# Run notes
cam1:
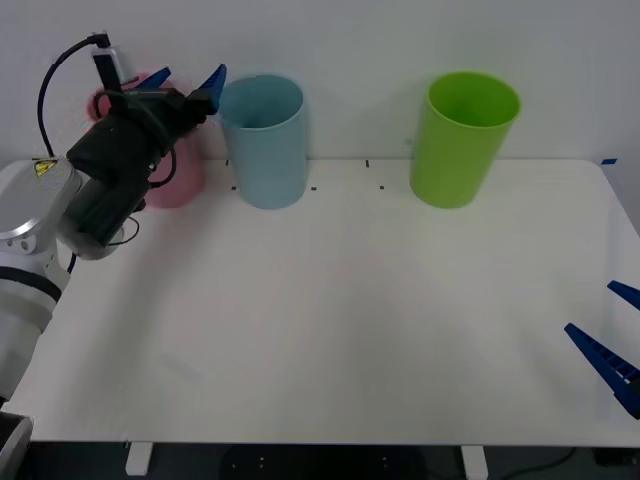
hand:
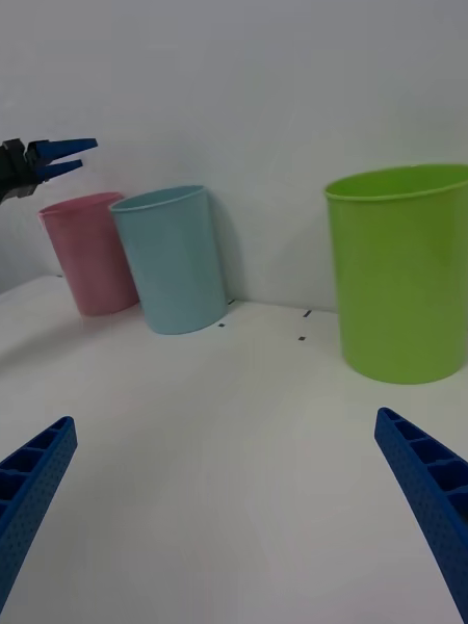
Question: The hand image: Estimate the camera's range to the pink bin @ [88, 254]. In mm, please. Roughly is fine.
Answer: 732

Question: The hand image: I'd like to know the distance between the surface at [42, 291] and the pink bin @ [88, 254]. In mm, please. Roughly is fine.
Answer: 373

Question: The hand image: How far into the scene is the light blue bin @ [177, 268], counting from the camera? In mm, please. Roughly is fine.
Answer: 622

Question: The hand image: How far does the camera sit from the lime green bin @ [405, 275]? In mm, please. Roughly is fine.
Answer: 402

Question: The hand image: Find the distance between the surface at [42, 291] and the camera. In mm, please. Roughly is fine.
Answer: 1024

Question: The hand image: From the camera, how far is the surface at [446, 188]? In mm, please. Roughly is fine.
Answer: 353

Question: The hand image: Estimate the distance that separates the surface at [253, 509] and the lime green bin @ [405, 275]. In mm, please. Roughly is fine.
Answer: 264

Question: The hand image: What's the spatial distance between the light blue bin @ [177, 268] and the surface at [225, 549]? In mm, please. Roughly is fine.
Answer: 393

